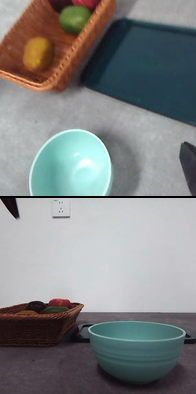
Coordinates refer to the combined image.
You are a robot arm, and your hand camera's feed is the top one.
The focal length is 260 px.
Q: In terms of distance from the camera, does the surface at x=79, y=13 exceed the bowl seen at x=70, y=176?
A: yes
Q: In terms of distance from the camera, does the surface at x=92, y=38 exceed the surface at x=113, y=129?
A: yes
Q: In terms of distance from the camera, does the surface at x=102, y=14 exceed the dark teal plate seen at x=172, y=72?
A: yes
Q: In terms of distance from the camera, does the surface at x=106, y=126 exceed the surface at x=0, y=9?
A: no
Q: What distance is there between the bowl seen at x=70, y=176 and the dark teal plate seen at x=172, y=72? Tell me briefly.
A: I'd say 8.9in.
